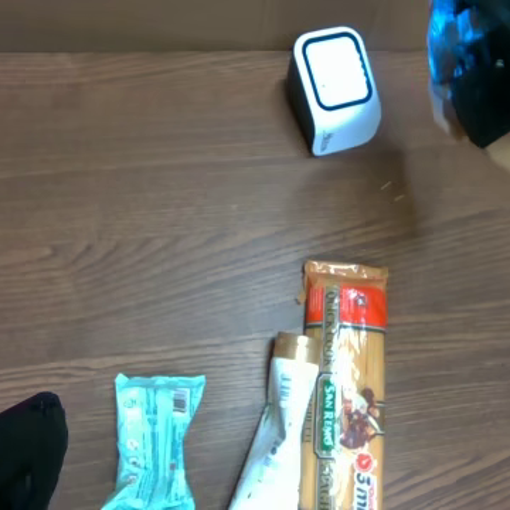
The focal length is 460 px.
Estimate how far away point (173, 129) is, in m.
0.56
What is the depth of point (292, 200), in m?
0.56
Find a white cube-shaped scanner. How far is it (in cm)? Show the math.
Position in the image: (333, 97)
Edges: (317, 32), (346, 147)
Span in the image = √((346 − 317)² + (147 − 32)²) = 119 px
True span ≈ 13.6 cm
Distance = focal length × true span / span in the image = 460 × 13.6 / 119 = 52.6 cm
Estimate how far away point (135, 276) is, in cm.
49.7
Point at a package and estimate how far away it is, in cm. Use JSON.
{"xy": [343, 448], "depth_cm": 44.8}
